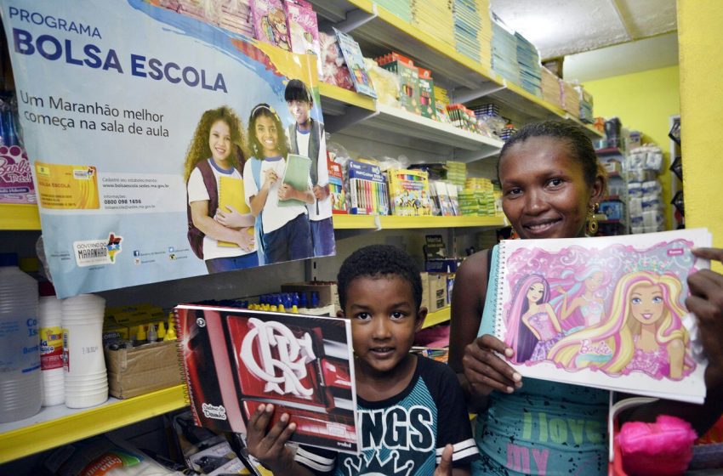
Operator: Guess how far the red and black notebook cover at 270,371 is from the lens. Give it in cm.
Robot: 77.2 centimetres
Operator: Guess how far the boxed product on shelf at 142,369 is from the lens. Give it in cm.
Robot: 98.2 centimetres
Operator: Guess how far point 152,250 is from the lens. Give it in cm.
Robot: 98.3 centimetres
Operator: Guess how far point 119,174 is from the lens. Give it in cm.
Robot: 93.3 centimetres
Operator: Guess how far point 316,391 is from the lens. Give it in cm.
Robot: 75.7 centimetres
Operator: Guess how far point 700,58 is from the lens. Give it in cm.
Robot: 128.0 centimetres
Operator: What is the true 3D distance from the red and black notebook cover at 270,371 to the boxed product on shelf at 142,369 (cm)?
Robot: 34.9 centimetres
